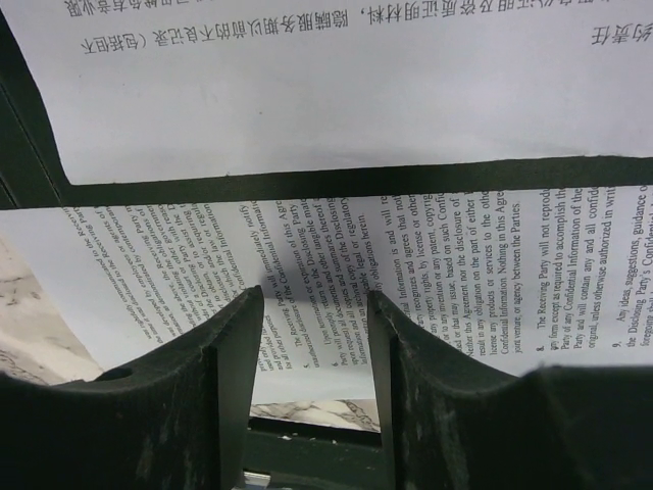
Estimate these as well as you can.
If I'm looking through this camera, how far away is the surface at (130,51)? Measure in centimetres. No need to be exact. about 11 centimetres
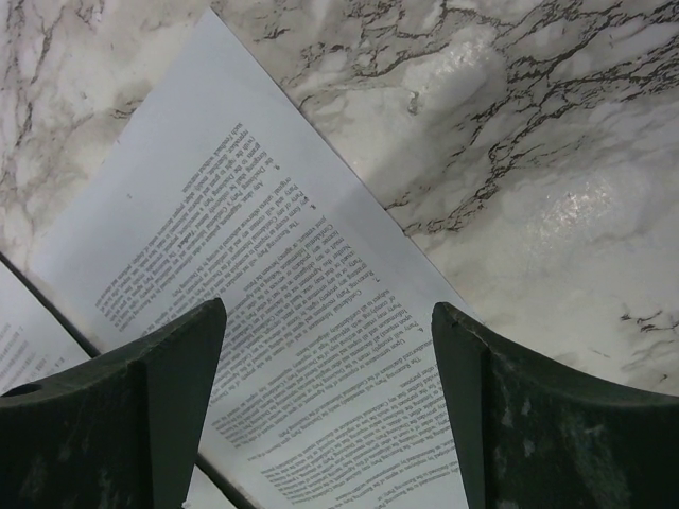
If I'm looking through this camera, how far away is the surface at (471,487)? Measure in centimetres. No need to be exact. about 11 centimetres
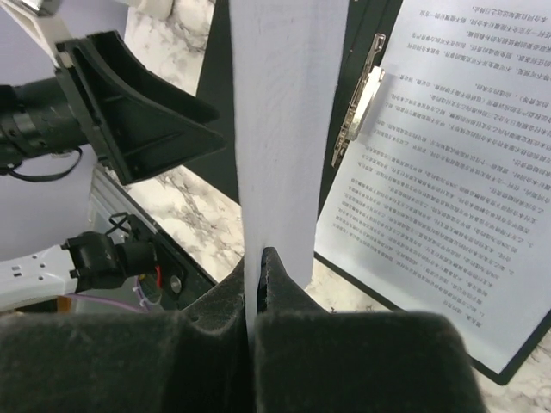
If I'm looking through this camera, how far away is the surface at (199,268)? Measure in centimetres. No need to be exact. about 54 centimetres
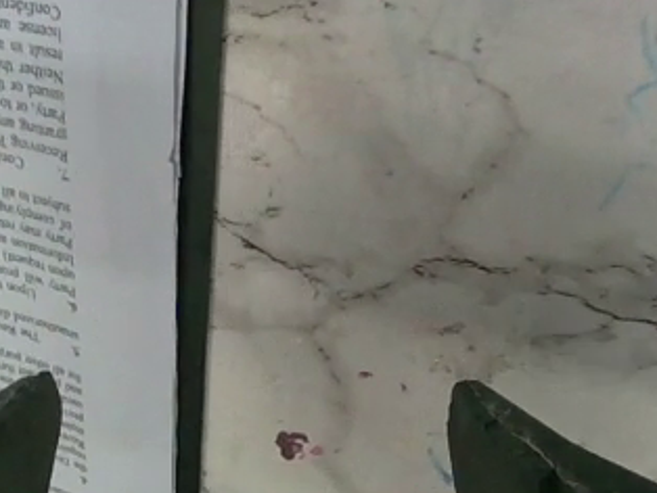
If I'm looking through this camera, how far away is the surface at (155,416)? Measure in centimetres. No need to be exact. about 21 centimetres
